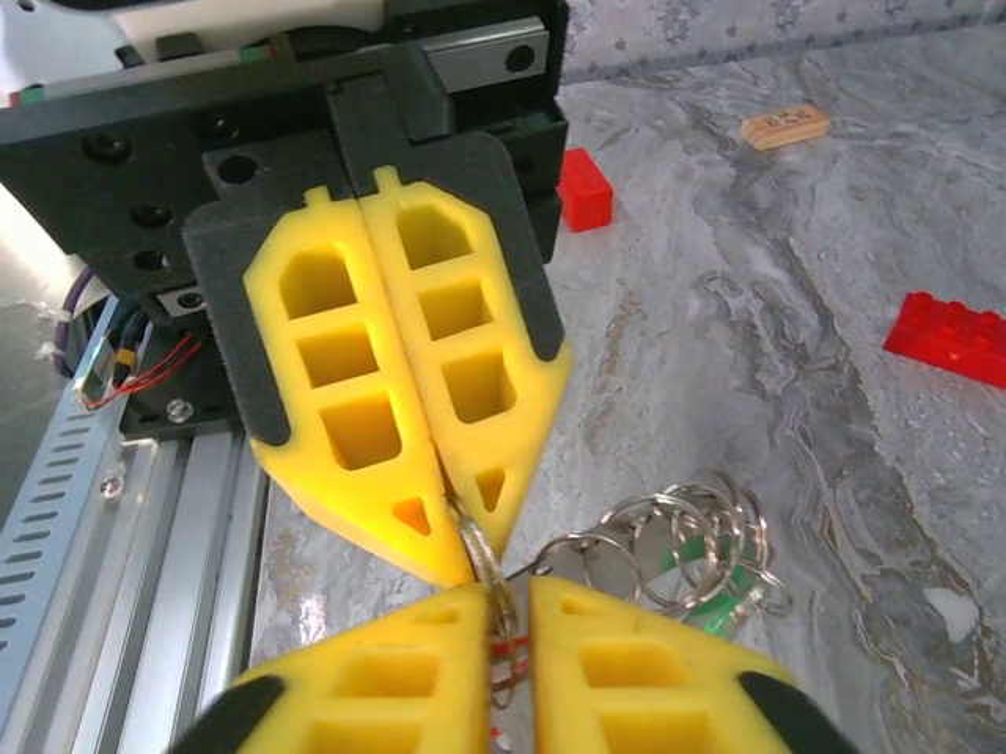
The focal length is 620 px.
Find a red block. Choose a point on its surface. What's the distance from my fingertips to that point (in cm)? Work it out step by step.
Where the fingertips would meet: pixel (512, 610), depth ≈ 9.3 cm
Red block: pixel (948, 336), depth ≈ 31.8 cm
Ahead = object depth - fingertip depth = 31.8 - 9.3 = 22.5 cm
Right of the fingertips ≈ 23.1 cm
Down from the fingertips ≈ -5.7 cm
Total distance = √(ahead² + right² + down²) = √(22.5² + 23.1² + (-5.7)²) = 32.7 cm
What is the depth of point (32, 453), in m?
0.341
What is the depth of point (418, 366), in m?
0.093
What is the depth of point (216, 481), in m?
0.320
